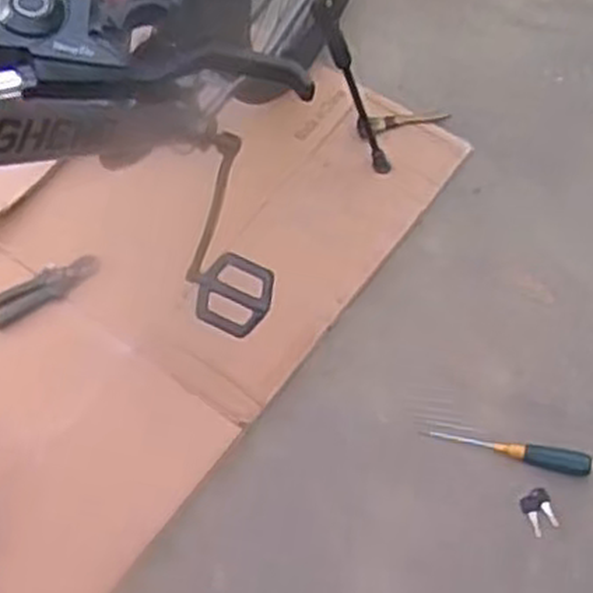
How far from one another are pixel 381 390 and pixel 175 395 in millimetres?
282

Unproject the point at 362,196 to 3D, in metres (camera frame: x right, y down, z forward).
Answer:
(0.100, -0.150, 1.327)

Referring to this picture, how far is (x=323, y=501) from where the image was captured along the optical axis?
1.14 m

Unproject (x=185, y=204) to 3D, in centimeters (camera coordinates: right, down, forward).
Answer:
(-15.8, -13.0, 124.1)

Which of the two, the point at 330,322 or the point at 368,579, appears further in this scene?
the point at 330,322

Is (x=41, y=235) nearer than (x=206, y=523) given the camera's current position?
No

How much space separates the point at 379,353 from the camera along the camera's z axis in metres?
1.20

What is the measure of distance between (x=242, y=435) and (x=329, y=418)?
0.394 feet

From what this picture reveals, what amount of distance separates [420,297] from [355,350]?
12.2 centimetres

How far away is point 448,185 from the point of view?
1.34 metres

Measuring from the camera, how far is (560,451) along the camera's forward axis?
115.0 centimetres

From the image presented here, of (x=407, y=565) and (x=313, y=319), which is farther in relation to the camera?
(x=313, y=319)

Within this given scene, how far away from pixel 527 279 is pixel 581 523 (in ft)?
1.11

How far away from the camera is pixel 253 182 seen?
1.31 meters

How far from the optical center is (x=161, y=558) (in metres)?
1.14

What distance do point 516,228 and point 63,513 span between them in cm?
75.2

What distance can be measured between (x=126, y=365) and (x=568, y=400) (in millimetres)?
605

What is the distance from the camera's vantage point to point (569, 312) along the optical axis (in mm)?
1223

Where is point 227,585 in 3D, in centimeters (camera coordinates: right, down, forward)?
(-8.9, 37.2, 112.4)

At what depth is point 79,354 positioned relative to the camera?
123.4 cm

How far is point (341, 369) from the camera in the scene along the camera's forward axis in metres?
1.20
